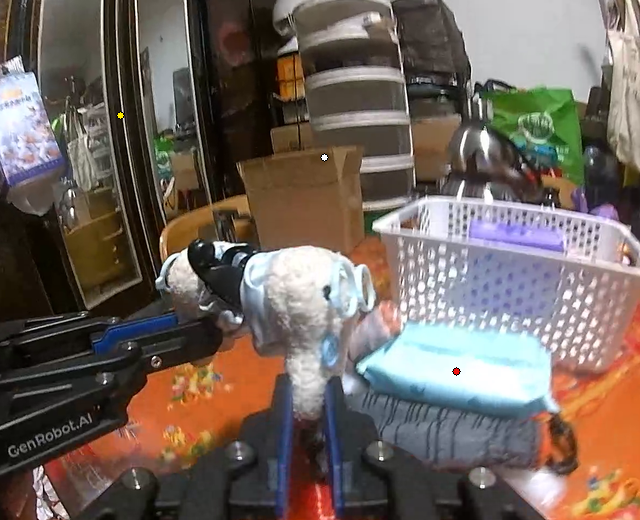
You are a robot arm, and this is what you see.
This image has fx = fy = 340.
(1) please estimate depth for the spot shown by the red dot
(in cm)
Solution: I'd say 22 centimetres.
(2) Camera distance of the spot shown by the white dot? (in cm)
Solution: The depth is 56 centimetres.
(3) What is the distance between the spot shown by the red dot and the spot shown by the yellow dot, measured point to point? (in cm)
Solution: My estimate is 94 centimetres.
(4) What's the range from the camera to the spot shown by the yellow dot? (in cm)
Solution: Close to 73 centimetres.
